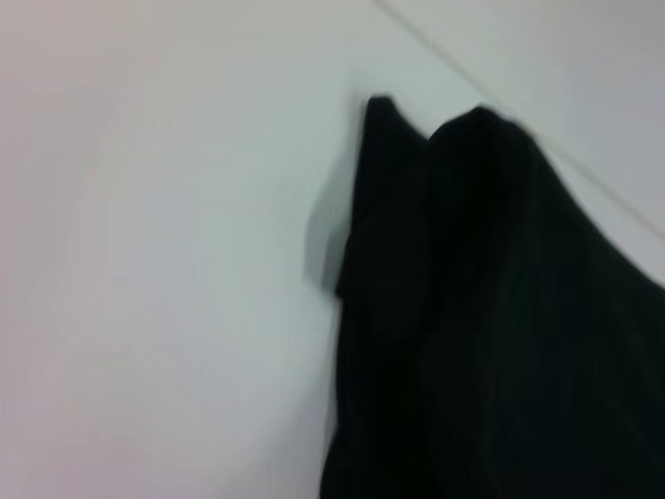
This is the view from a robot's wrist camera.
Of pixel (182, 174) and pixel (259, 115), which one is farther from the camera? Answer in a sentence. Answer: It's pixel (259, 115).
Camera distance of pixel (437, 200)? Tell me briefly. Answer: Approximately 28.6 centimeters.
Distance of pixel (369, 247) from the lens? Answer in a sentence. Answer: The camera is 25.8 centimeters from pixel (369, 247).
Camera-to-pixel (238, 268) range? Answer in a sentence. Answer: Its depth is about 22.1 centimeters.
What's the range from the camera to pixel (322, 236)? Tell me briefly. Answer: About 25.4 centimeters.
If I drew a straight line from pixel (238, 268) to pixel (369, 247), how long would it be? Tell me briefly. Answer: 6.1 centimeters or so.
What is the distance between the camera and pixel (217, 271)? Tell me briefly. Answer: Somewhere near 21.5 centimeters.
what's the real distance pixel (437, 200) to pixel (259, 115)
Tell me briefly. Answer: About 8.9 centimeters, straight-line.
